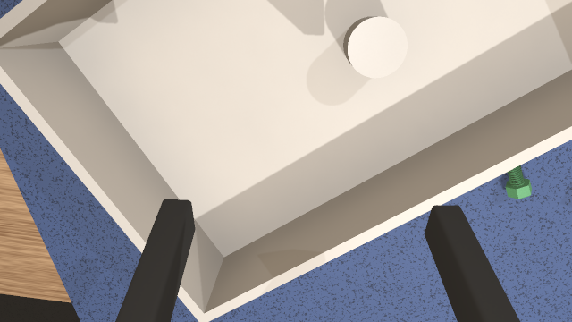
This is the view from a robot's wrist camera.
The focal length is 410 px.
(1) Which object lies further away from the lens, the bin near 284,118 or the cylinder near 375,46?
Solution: bin
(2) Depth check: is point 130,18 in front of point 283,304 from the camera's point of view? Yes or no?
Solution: Yes
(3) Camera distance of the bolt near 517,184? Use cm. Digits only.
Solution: 24.7
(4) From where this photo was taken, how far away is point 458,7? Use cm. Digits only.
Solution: 22.3
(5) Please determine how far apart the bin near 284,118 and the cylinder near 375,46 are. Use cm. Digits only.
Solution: 7.1
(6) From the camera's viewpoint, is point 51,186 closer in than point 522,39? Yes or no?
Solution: No
